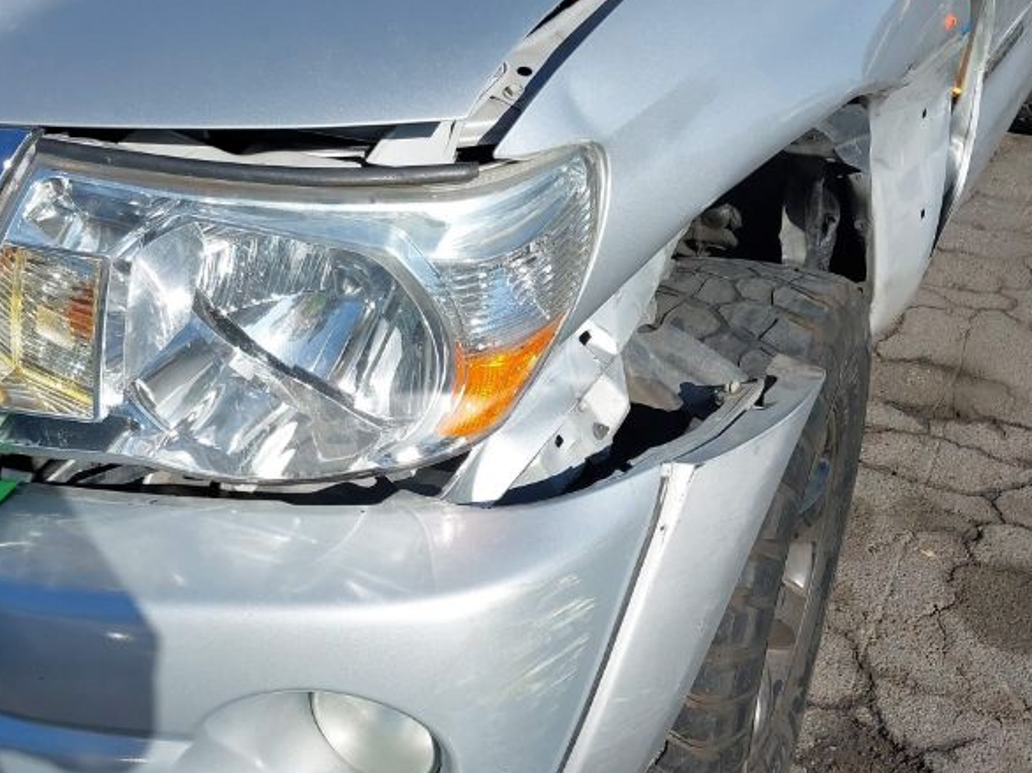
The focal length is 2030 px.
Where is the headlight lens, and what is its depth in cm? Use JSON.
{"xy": [270, 314], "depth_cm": 153.8}
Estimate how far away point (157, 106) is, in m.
1.508
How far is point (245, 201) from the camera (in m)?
1.491
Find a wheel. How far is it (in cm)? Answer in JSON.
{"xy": [774, 576], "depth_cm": 185.9}
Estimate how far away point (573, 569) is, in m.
1.563
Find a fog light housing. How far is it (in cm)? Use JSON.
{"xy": [377, 740], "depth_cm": 167.0}
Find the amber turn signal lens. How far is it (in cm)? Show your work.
Location: (493, 384)
Edge pixels: (446, 434), (548, 326)
Apparent size = √((548 - 446)² + (434 - 326)²) = 149 px
Physical size ≈ 11.3 cm
Depth = focal length × physical size / apparent size = 2030 × 11.3 / 149 = 154.0 cm
